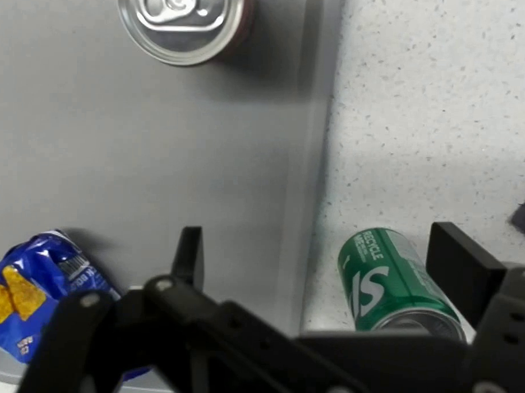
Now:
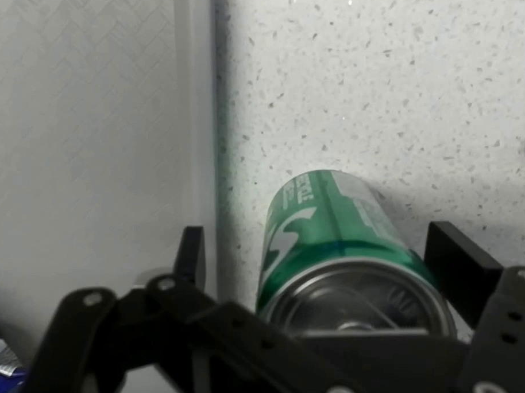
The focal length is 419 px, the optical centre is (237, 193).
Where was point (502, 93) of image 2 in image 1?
[498, 187]
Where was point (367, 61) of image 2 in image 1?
[415, 162]
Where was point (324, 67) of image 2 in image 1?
[387, 164]
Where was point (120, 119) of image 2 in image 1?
[247, 188]
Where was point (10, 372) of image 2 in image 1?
hidden
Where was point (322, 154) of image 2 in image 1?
[379, 216]
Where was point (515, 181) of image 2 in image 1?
[501, 240]
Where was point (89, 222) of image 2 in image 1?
[215, 251]
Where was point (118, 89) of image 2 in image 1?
[248, 169]
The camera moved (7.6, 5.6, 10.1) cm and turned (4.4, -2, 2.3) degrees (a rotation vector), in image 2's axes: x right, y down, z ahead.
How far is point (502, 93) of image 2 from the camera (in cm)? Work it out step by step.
Match in image 1: (498, 187)
Lens distortion: small
Corrected for the turn = (498, 187) rotated by (-4.4, 2, -2.3) degrees = (519, 208)
Disparity in y = 208 − 93 = 115 px
Pixels from centre = 208 − 193 = 15 px
Depth = (focal length × move down − pixels from centre × move ahead) ÷ disparity = (419 × 5.6 − 15 × 10.1) ÷ 115 = (2346.4 − 151.5) ÷ 115 = 2194.9 ÷ 115 = 19.1 cm
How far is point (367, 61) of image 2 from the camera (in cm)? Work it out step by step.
Match in image 1: (415, 162)
Lens distortion: small
Corrected for the turn = (415, 162) rotated by (-4.4, 2, -2.3) degrees = (431, 187)
Disparity in y = 187 − 61 = 126 px
Pixels from centre = 187 − 193 = -6 px
Depth = (focal length × move down − pixels from centre × move ahead) ÷ disparity = (419 × 5.6 − (-6) × 10.1) ÷ 126 = (2346.4 − (-60.6)) ÷ 126 = 2407 ÷ 126 = 19.1 cm
